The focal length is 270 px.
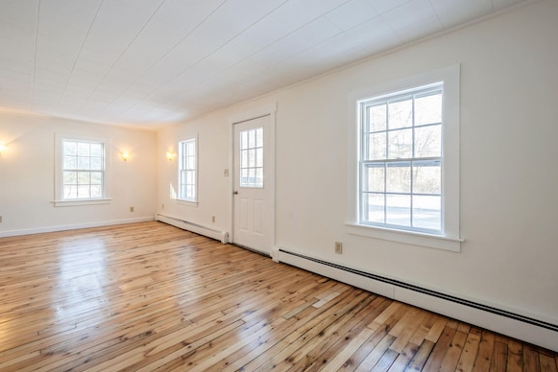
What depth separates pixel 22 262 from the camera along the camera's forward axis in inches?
139

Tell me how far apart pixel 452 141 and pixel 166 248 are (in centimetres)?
413

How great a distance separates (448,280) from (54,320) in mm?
3330

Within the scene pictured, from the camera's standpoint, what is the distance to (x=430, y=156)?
8.15 feet

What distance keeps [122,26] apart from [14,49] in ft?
4.33

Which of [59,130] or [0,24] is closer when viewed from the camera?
[0,24]

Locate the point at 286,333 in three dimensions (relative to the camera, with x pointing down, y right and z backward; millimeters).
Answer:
(1121, 55, -2060)

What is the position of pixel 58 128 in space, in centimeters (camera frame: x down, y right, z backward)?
(-120, -463, -540)

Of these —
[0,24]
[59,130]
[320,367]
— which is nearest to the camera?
[320,367]

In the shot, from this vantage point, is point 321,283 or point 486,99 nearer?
point 486,99

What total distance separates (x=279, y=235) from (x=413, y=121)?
2.22m

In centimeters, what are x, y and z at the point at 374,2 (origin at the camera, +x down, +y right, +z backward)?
(-132, 68, -189)

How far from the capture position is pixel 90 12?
1.94m

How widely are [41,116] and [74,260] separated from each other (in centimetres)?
347

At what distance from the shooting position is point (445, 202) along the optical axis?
237cm

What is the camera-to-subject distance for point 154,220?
22.5ft

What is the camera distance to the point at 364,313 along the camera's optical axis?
2395 millimetres

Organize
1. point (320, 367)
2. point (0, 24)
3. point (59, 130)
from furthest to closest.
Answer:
point (59, 130), point (0, 24), point (320, 367)

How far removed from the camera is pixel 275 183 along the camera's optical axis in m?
3.84

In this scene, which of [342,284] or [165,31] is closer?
[165,31]

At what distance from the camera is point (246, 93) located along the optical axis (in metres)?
3.89

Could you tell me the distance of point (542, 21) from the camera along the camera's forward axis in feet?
6.32

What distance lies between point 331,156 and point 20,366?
307cm
